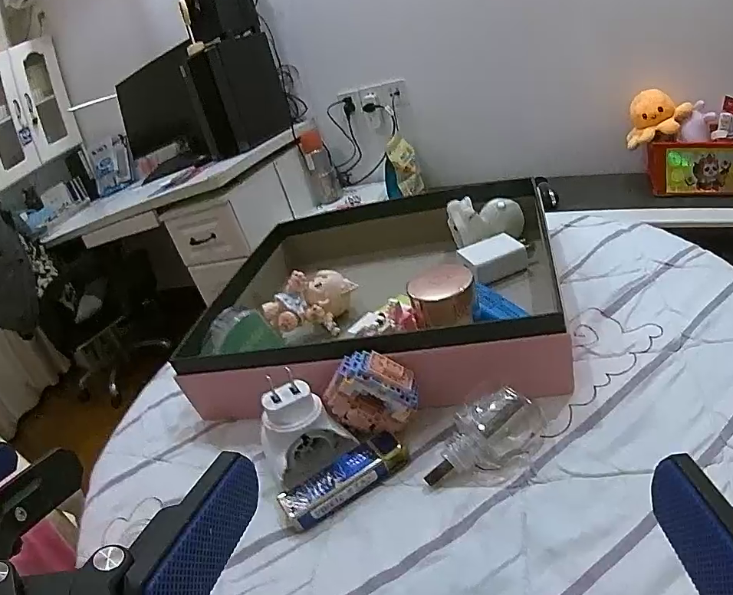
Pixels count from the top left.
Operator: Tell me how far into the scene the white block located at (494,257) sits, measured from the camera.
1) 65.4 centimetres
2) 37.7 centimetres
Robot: 2)
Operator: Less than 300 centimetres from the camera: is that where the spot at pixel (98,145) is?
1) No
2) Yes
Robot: 2)
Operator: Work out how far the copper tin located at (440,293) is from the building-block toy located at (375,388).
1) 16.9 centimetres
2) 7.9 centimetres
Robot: 2)
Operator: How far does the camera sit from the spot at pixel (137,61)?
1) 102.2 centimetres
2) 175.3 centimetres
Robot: 2)
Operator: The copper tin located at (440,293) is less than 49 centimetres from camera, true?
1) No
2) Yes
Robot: 2)
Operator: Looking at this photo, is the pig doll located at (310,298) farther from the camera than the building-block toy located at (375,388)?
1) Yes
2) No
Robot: 1)
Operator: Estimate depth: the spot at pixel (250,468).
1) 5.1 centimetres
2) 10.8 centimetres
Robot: 2)
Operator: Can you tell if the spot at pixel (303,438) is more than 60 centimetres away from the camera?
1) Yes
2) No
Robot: 2)
